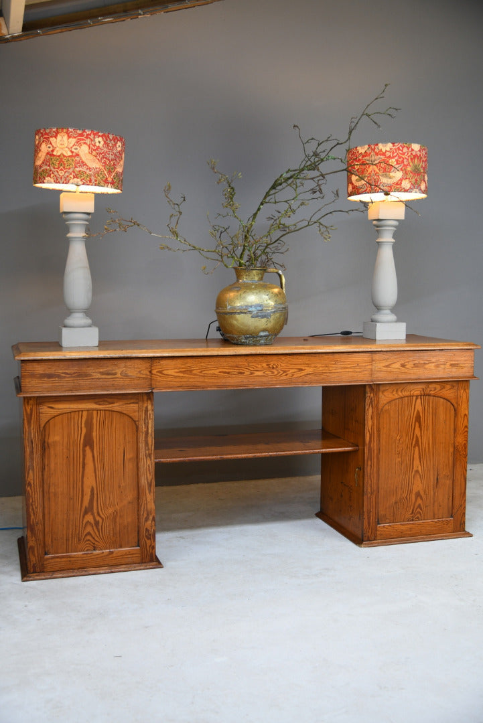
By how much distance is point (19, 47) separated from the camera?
352cm

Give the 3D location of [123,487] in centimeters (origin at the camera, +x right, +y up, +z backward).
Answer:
(-46, -49, -278)

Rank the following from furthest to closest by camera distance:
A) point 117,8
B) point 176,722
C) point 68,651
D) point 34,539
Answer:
1. point 117,8
2. point 34,539
3. point 68,651
4. point 176,722

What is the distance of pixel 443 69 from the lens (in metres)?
4.09

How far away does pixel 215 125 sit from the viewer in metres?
3.82

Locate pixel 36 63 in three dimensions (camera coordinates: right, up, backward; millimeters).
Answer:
(-1018, 1479, -3547)

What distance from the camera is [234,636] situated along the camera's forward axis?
7.32 ft

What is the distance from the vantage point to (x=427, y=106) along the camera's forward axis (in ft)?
13.4

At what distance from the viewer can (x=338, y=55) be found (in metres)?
3.94

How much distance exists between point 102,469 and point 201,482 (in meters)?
1.28

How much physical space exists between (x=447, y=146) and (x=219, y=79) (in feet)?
4.49

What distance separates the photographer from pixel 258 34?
12.6 ft

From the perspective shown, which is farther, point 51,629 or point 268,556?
point 268,556

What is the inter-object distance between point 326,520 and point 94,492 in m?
1.15

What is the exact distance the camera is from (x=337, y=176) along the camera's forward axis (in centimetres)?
397

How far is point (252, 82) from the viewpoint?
3846 millimetres

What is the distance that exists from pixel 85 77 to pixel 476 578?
295 cm

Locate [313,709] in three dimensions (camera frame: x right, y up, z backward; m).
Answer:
(0.18, -0.90, -1.84)

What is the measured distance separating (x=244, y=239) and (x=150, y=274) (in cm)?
92

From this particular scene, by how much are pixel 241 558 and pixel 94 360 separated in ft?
3.26

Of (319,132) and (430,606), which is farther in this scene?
(319,132)

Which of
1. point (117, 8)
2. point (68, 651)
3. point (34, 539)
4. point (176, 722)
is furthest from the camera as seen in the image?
point (117, 8)

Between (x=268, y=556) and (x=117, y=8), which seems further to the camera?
(x=117, y=8)
